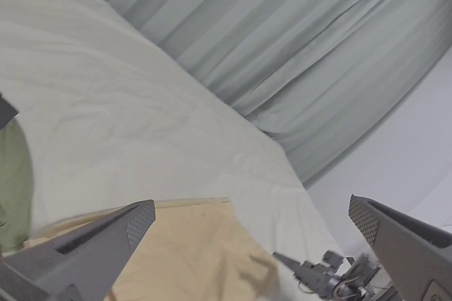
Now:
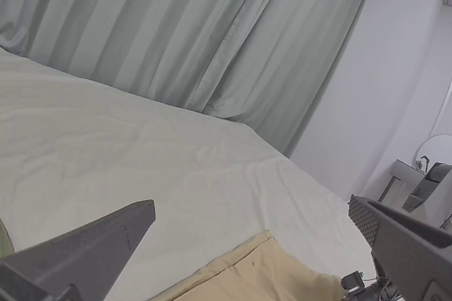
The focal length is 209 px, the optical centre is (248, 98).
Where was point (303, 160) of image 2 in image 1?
[319, 199]
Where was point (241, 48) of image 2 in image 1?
[305, 71]
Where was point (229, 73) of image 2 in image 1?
[284, 90]
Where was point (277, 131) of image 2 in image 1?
[305, 161]
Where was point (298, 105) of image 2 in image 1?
[335, 145]
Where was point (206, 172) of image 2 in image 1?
[238, 179]
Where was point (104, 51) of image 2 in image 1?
[180, 25]
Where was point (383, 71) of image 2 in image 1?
[428, 143]
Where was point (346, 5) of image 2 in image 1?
[416, 65]
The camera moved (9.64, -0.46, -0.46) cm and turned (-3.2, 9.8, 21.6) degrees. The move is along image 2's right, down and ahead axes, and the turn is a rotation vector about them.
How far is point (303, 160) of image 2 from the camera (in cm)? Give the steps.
In image 1: (319, 199)
Lens distortion: too large to triangulate
Depth by eye ≈ 225.8 cm
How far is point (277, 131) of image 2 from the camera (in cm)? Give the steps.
In image 1: (305, 161)
Lens distortion: small
Corrected for the turn = (305, 161) rotated by (3.2, -9.8, -21.6) degrees = (284, 129)
Parallax in x = 284 - 277 = 7 px, too small to triangulate
Depth by eye ≈ 212.8 cm
